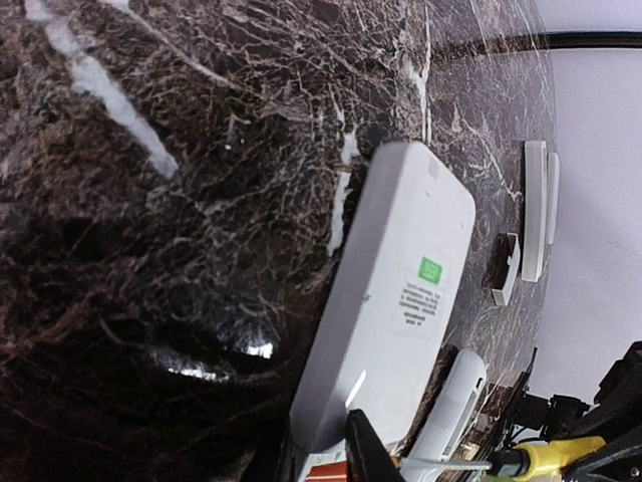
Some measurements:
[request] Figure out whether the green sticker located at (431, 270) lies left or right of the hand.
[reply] Right.
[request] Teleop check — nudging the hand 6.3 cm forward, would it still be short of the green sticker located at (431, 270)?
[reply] No.
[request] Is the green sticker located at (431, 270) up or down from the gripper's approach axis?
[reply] Up.
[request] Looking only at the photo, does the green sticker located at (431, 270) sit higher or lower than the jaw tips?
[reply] Higher.
